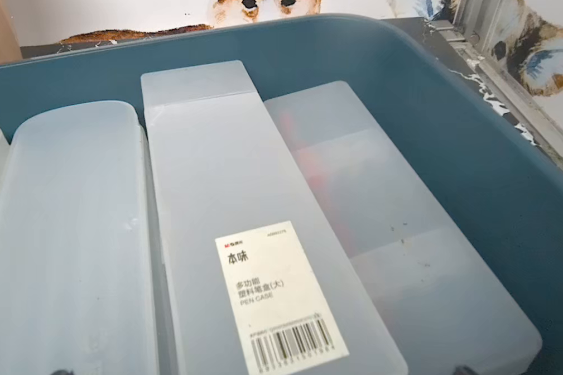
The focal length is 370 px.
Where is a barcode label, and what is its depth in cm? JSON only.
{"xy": [264, 241], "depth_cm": 15.1}
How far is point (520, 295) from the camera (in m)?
0.16
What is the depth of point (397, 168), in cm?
21.5
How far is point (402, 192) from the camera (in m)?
0.20
